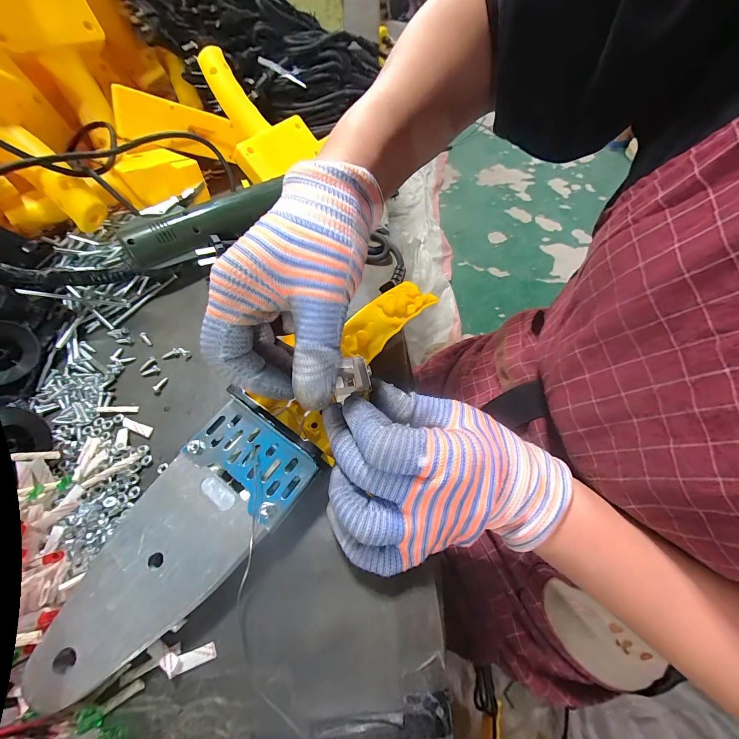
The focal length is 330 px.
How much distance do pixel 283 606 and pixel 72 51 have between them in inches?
21.41

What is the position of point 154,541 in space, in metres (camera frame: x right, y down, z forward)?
(-0.118, 0.095, 0.180)

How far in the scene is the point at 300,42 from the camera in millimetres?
433

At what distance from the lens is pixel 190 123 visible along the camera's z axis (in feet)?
1.174

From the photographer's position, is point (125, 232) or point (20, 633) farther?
point (125, 232)

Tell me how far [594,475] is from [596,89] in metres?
0.228

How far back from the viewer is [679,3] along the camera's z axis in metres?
0.150

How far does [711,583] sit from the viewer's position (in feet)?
0.553

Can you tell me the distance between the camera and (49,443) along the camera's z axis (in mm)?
225

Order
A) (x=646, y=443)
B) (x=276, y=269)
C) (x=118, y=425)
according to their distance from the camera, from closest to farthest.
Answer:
(x=276, y=269), (x=646, y=443), (x=118, y=425)

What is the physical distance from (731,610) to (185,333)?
394 mm

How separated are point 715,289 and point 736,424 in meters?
0.059

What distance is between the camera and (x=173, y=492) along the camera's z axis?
0.191m

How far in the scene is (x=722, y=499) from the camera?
143 millimetres

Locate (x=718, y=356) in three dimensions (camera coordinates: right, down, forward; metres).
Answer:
(0.155, -0.006, 0.145)

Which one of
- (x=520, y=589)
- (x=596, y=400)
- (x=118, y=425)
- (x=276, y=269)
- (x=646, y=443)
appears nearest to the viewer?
(x=276, y=269)

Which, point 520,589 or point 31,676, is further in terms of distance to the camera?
point 520,589

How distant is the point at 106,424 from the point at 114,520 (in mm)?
73

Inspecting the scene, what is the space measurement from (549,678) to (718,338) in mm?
298

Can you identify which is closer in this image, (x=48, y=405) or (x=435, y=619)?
(x=435, y=619)

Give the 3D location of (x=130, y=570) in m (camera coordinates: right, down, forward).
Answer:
(-0.127, 0.106, 0.173)

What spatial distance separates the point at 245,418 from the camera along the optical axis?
212 mm

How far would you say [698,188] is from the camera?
0.149 m
